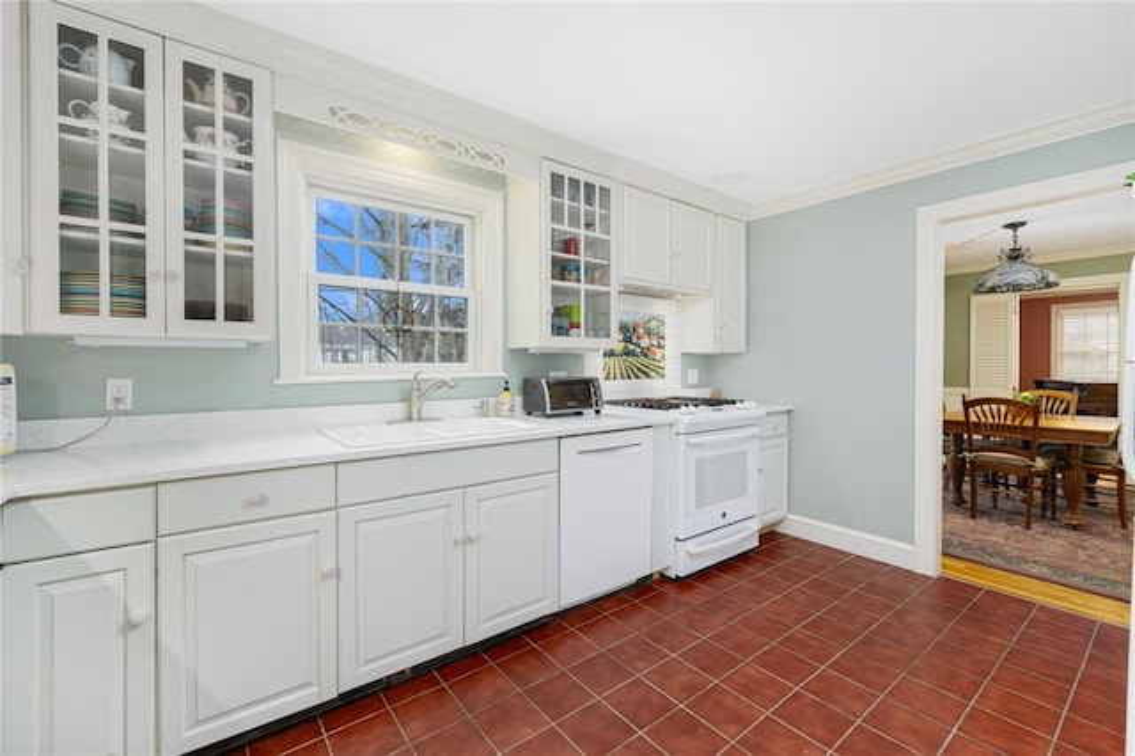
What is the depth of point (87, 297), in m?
1.589
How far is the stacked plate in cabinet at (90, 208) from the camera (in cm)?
157.4
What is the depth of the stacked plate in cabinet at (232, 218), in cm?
180.9
